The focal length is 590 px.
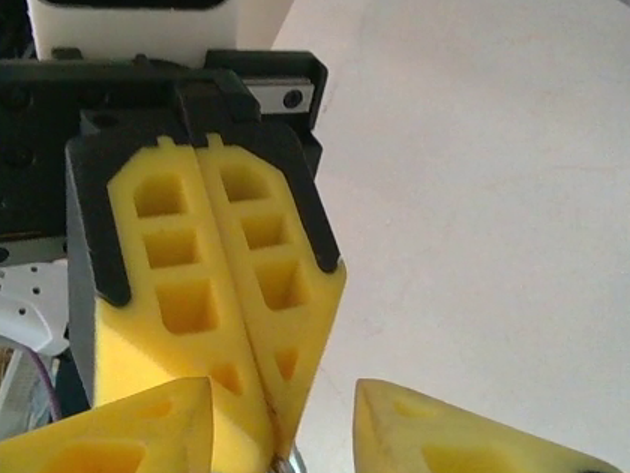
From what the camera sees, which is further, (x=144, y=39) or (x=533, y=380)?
(x=533, y=380)

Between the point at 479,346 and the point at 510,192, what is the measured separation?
8.3 centimetres

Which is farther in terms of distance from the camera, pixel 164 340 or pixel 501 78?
pixel 501 78

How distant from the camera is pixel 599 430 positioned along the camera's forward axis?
9.85 inches

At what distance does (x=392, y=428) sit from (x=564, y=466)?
20 millimetres

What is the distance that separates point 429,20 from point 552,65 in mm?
134

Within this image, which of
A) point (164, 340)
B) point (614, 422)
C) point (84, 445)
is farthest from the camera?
point (614, 422)

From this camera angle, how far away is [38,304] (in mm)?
435

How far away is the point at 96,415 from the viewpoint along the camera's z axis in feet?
0.253

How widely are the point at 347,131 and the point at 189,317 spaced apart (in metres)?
0.396

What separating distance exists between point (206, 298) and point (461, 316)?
245mm

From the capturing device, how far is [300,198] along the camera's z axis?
12.3cm

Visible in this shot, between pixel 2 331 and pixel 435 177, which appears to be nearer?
pixel 435 177

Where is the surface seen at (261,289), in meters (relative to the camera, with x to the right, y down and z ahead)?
(-0.010, 0.010, 0.113)

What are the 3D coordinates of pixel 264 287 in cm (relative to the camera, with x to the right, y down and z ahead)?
(-1.0, 1.0, 11.4)

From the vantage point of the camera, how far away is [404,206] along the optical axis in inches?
15.58

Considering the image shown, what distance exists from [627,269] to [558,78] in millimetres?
113

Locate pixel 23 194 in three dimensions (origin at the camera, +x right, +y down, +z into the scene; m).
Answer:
(-0.071, -0.010, 0.139)

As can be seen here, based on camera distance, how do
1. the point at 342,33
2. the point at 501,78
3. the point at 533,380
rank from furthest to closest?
the point at 342,33
the point at 501,78
the point at 533,380

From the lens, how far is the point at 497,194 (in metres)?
0.330

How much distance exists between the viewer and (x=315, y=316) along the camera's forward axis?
110 mm

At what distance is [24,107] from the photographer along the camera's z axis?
4.74 inches

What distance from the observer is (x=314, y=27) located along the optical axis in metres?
0.603
